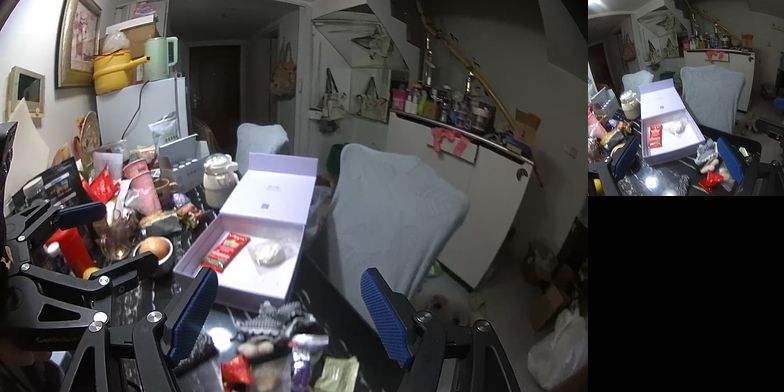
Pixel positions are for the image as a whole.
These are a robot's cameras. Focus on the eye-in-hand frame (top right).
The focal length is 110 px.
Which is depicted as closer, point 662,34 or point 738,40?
point 738,40

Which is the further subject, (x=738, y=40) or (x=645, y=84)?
(x=738, y=40)

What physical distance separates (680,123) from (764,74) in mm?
2520

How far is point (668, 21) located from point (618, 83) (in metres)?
2.58

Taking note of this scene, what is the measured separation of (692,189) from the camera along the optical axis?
23.2 centimetres

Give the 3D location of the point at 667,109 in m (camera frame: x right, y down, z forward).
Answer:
(-0.090, 0.057, 0.514)

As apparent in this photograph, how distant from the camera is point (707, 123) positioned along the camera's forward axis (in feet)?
2.29

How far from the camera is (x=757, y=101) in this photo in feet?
6.22

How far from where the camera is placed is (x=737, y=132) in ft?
4.29

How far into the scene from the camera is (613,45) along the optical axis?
2.46 m

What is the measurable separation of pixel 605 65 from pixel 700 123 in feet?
12.53

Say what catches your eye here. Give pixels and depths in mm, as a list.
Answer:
- dark marbled table (649, 195): 209 mm
- open pale lilac box (649, 121): 485 mm
- red snack sachet (655, 136): 423 mm

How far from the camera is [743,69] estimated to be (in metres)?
1.36

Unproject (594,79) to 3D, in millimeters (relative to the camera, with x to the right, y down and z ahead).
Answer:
(-3040, -721, 2582)

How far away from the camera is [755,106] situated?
1.76 m

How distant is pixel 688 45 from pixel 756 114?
5.415 ft

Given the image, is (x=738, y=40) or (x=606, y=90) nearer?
(x=606, y=90)

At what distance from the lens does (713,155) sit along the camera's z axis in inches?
11.04
